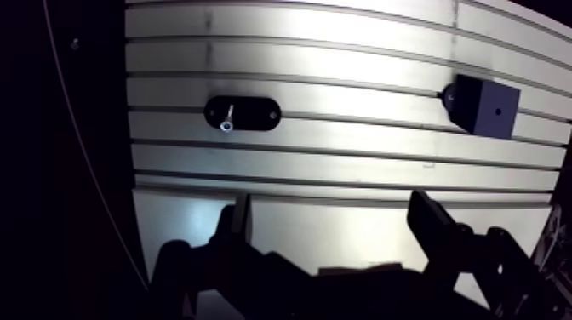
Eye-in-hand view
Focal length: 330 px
Give me a length estimate for the black holder at pixel column 254, row 113.
(A) 0.10 metres
(B) 0.17 metres
(C) 0.04 metres
(D) 0.06 metres
=> A
The black holder at pixel column 254, row 113: how wide?
(A) 0.01 metres
(B) 0.05 metres
(C) 0.02 metres
=> B
Can you tell how far the black holder at pixel column 254, row 113 is from the camera?
(A) 0.12 metres
(B) 0.18 metres
(C) 0.43 metres
(D) 0.28 metres
=> C
Compute the depth of the blue block at pixel column 487, row 106 in camera coordinates.
(A) 0.17 metres
(B) 0.36 metres
(C) 0.77 metres
=> B
How far does the blue block at pixel column 487, row 106 sit from the tabletop at pixel column 341, row 169?
(A) 0.23 metres
(B) 0.34 metres
(C) 0.10 metres
(D) 0.15 metres
=> A
